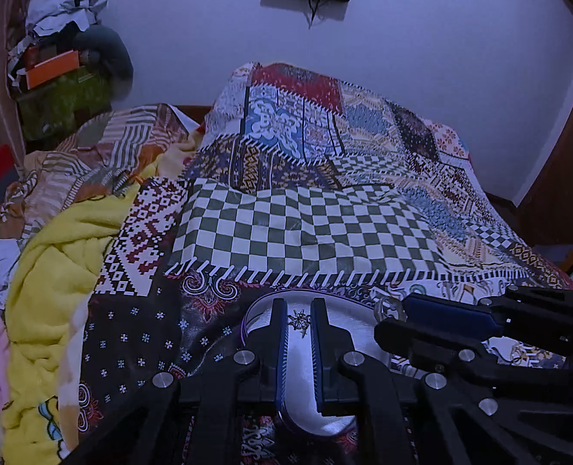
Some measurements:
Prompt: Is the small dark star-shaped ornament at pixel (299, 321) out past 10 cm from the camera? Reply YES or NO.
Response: YES

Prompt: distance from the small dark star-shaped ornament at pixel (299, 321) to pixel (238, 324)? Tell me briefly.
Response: Somewhere around 4.6 cm.

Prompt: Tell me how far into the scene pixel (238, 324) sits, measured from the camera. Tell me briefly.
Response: Around 17.9 cm.

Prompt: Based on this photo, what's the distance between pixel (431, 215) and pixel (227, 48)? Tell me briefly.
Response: Approximately 132.2 cm.

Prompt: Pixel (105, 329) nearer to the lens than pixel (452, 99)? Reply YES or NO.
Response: YES

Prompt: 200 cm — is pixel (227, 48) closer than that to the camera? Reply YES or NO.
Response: YES

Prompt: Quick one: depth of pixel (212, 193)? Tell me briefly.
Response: Looks like 24.9 cm.

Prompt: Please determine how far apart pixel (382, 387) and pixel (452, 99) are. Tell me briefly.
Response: The distance is about 174.4 cm.

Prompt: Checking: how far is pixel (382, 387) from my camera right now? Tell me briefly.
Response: Roughly 6.2 cm.

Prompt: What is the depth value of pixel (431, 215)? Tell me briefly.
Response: It's 29.5 cm away.

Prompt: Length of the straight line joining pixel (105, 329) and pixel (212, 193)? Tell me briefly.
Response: That's roughly 15.8 cm.

